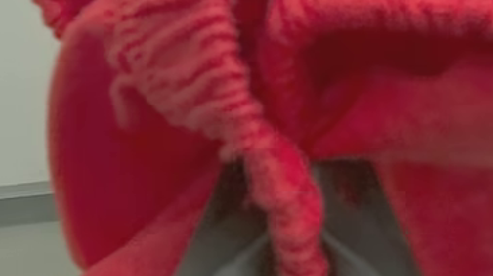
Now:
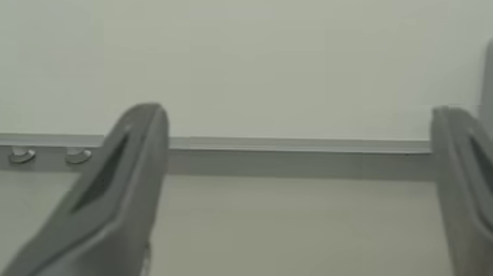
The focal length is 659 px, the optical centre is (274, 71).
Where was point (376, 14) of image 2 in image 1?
[15, 49]
